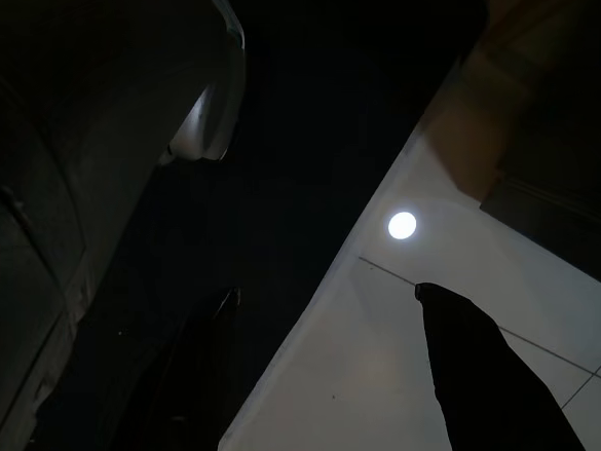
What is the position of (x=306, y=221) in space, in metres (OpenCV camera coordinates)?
(0.009, -0.006, 0.622)

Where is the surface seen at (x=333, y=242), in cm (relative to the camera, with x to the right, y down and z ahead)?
(5.0, 2.7, 63.3)

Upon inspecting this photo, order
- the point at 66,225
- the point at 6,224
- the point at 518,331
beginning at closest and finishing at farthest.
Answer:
the point at 6,224 < the point at 66,225 < the point at 518,331

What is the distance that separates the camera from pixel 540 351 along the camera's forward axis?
0.75m

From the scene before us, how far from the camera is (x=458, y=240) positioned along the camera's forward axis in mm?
673

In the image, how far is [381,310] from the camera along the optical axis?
700 mm

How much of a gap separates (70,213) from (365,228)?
1.909 ft

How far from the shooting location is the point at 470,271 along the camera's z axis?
2.265 feet

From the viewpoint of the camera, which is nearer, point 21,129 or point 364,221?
point 21,129

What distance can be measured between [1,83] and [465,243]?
0.68m

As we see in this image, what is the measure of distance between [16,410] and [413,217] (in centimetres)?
61.6

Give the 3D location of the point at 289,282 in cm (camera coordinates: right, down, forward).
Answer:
(-1.8, 8.8, 65.0)

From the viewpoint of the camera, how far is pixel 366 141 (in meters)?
0.59

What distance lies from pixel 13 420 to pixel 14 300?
3.1 cm

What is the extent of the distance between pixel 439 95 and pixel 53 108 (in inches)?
23.38

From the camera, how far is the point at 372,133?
589mm

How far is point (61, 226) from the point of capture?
9.5 cm

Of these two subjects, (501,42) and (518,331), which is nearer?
(501,42)

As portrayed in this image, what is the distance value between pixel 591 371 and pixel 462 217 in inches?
16.36

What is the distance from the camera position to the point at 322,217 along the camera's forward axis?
0.62 meters

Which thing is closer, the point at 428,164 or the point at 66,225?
the point at 66,225

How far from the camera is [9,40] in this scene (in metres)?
0.09

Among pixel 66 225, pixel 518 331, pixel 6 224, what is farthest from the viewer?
pixel 518 331
